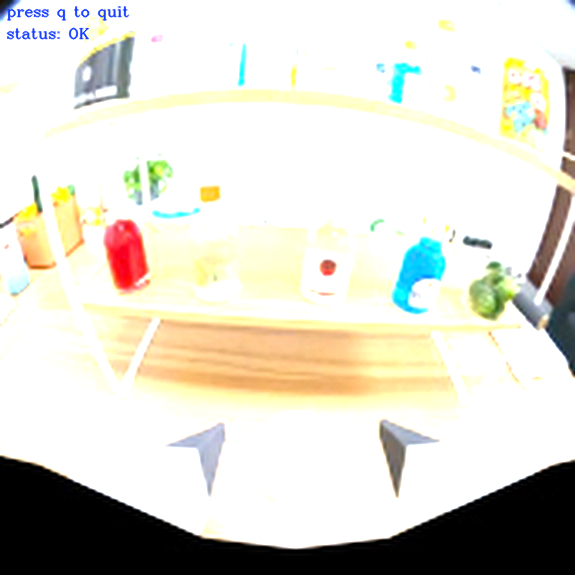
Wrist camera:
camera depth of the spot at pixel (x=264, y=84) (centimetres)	157
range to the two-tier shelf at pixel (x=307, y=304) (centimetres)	25
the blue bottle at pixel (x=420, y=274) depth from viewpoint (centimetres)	22
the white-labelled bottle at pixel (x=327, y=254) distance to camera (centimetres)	22
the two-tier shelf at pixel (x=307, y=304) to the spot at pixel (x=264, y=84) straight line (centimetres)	189
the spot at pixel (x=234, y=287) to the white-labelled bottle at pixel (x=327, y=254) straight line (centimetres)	8
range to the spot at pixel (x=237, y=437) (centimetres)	30
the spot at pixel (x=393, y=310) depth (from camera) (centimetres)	25
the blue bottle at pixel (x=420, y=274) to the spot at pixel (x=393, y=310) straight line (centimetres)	4
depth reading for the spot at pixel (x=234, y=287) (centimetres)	25
